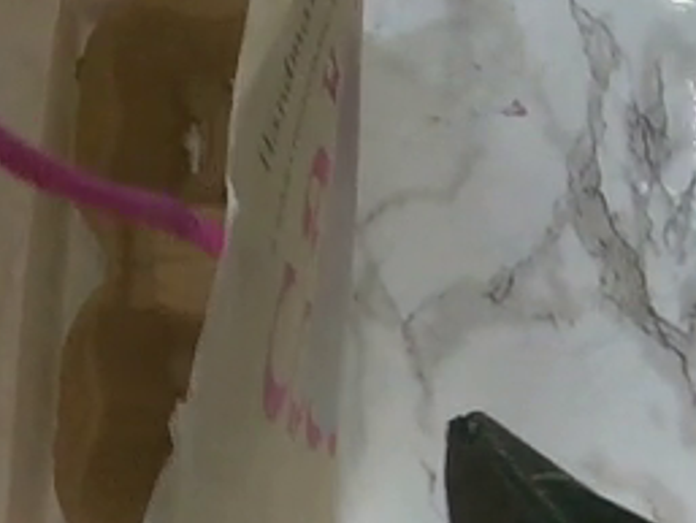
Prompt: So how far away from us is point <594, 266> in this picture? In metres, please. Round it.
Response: Roughly 0.40 m.

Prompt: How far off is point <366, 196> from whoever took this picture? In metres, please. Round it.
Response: Roughly 0.42 m.

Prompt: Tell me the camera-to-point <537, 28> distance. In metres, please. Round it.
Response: Roughly 0.42 m.

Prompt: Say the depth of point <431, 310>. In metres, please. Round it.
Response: Roughly 0.41 m.

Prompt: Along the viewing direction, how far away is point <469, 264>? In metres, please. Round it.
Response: Roughly 0.41 m.

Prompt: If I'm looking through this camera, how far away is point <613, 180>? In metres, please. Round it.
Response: Roughly 0.41 m.

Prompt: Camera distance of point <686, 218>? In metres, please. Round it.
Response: Roughly 0.40 m.

